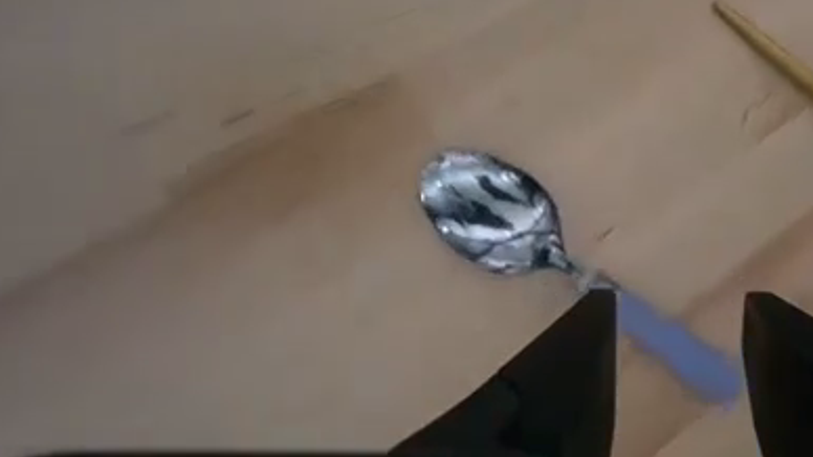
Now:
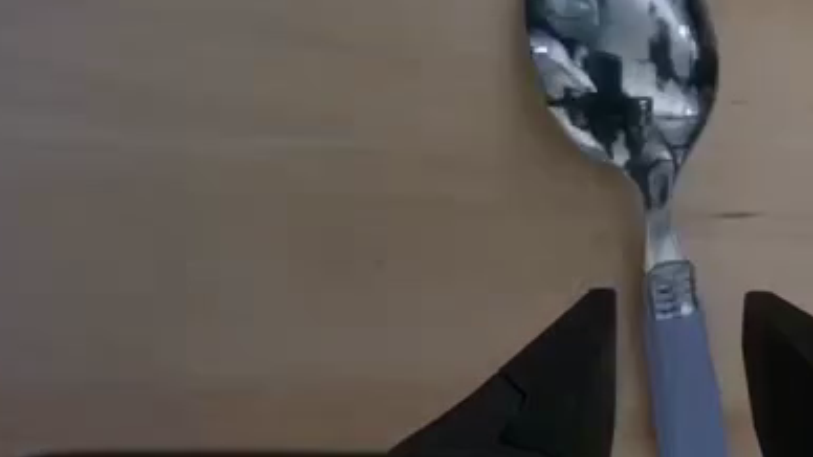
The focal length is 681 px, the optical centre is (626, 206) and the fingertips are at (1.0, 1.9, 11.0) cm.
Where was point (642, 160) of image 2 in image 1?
[539, 253]
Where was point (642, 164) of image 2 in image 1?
[540, 256]
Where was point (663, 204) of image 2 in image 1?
[571, 266]
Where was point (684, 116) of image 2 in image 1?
[541, 215]
